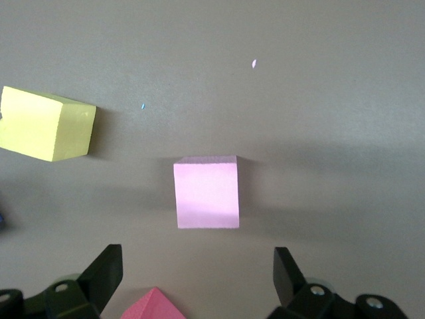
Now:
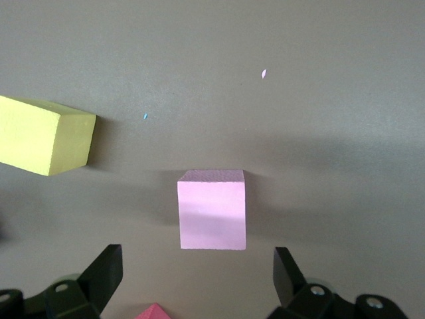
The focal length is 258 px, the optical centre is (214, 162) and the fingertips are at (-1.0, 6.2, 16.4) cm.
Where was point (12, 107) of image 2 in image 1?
[18, 97]
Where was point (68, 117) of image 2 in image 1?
[70, 106]
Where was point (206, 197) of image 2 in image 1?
[201, 178]
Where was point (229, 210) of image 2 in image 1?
[222, 190]
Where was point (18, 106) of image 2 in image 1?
[23, 96]
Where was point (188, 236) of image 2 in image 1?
[184, 215]
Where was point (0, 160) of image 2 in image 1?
[7, 147]
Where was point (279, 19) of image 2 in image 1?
[268, 13]
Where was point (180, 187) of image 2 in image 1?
[176, 169]
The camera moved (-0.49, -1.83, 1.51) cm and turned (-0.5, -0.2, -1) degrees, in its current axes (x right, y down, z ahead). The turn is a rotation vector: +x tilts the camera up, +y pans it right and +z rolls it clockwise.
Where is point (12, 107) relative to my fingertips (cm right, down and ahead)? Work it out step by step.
In image 1: (18, 97)
Lens distortion: small
Without the rotation = (18, 97) rotated by (0.5, 0.2, 1) degrees = (20, 91)
Parallax in y = 91 - 107 = -16 px
Pixels from centre = 91 - 162 = -71 px
Depth = (focal length * move down - pixels from centre * move ahead) / parallax = (258 * (-1.83) - (-71) * 1.51) / (-16) = (-472.14 - (-107.21)) / (-16) = -364.93 / (-16) = 22.8 cm
Right of the camera ~ -18.0 cm
Down from the camera ~ -4.9 cm
Offset = (right, down, depth) - fingertips = (-18.0, -4.9, 22.8) - (-1.0, 6.2, 16.4) = (-17.0, -11.1, 6.4) cm
Is that point where the fingertips would close? no
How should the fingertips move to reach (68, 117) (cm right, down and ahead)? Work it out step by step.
In image 1: (70, 106)
Lens distortion: small
Without the rotation = (70, 106) rotated by (0.5, 0.2, 1) degrees = (72, 101)
Parallax in y = 101 - 117 = -16 px
Pixels from centre = 101 - 162 = -61 px
Depth = (focal length * move down - pixels from centre * move ahead) / parallax = (258 * (-1.83) - (-61) * 1.51) / (-16) = (-472.14 - (-92.11)) / (-16) = -380.03 / (-16) = 23.8 cm
Right of the camera = (x - centre x) * depth / focal length = (68 - 214) * 23.8 / 258 = -13.5 cm
Down from the camera = (y - centre y) * depth / focal length = (117 - 162) * 23.8 / 258 = -4.2 cm
Offset = (right, down, depth) - fingertips = (-13.5, -4.2, 23.8) - (-1.0, 6.2, 16.4) = (-12.5, -10.4, 7.4) cm
Is that point where the fingertips would close? no
